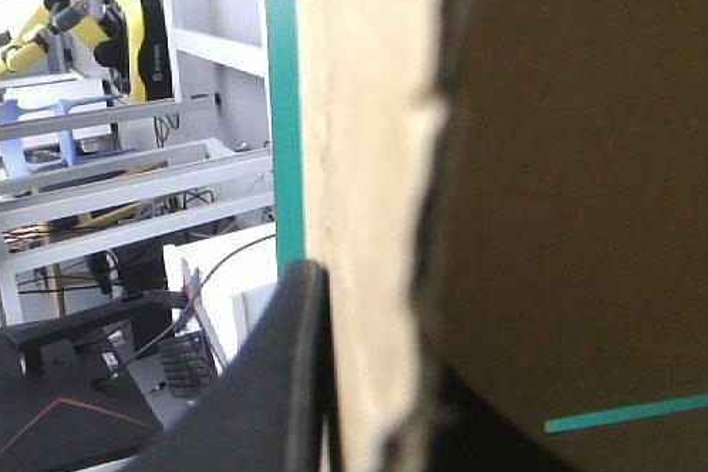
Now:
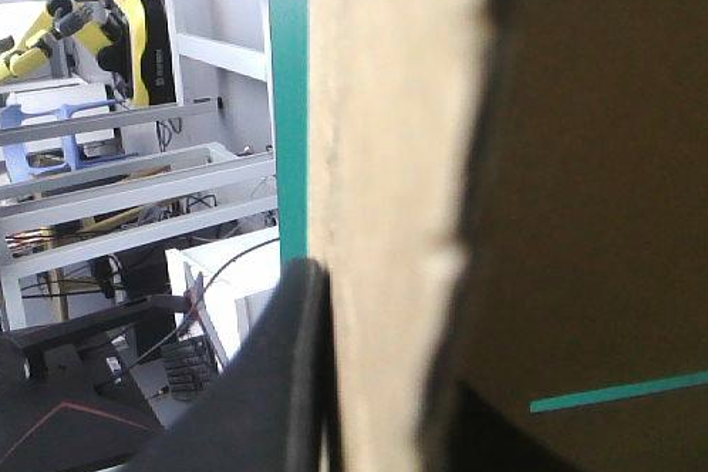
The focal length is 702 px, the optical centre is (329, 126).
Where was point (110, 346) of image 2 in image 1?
[106, 341]
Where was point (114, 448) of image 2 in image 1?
[111, 444]
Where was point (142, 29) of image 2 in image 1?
[140, 24]
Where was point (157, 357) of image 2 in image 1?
[153, 353]
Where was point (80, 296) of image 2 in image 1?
[77, 291]
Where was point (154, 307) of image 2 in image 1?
[151, 303]
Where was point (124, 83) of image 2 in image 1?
[121, 78]
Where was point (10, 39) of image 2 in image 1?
[7, 34]
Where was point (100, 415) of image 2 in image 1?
[96, 411]
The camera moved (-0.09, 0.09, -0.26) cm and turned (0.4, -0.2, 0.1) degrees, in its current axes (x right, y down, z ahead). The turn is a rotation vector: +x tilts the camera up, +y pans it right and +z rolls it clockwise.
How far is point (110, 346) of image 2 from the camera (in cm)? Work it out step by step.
Match in image 1: (106, 341)
Lens distortion: small
With the camera's turn undone = (106, 341) rotated by (-0.4, 0.2, -0.1) degrees = (109, 347)
Disparity in x = 109 − 110 = -1 px, too small to triangulate
Depth by eye ≈ 164.1 cm
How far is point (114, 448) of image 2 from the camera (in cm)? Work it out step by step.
Match in image 1: (111, 444)
Lens distortion: small
With the camera's turn undone = (111, 444) rotated by (-0.4, 0.2, -0.1) degrees = (114, 450)
Disparity in y = 450 − 448 = 2 px, too small to triangulate
Depth by eye ≈ 129.8 cm
